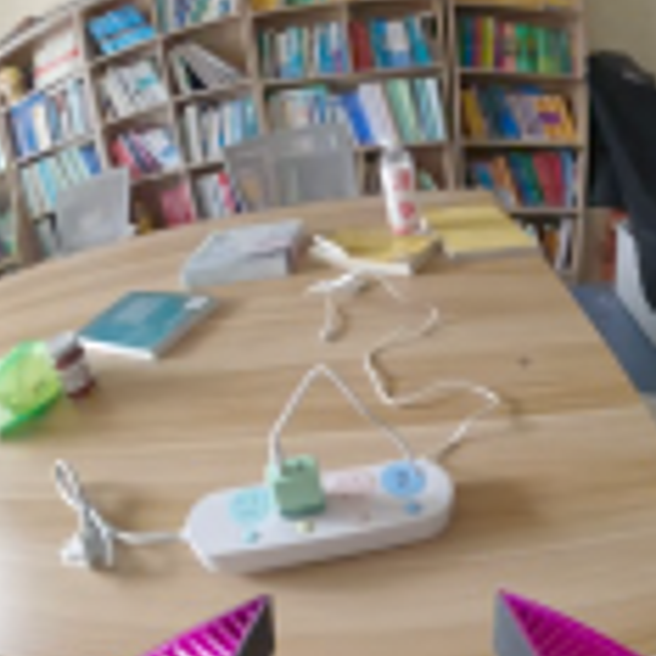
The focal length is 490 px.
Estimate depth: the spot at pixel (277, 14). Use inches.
approx. 72.0 in

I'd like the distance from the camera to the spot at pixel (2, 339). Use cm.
approx. 99.0 cm

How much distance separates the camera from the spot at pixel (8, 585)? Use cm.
approx. 38.9 cm

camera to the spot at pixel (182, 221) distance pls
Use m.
approx. 2.359 m

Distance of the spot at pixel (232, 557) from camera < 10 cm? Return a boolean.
false

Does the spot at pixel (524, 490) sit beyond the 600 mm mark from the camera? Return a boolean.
false

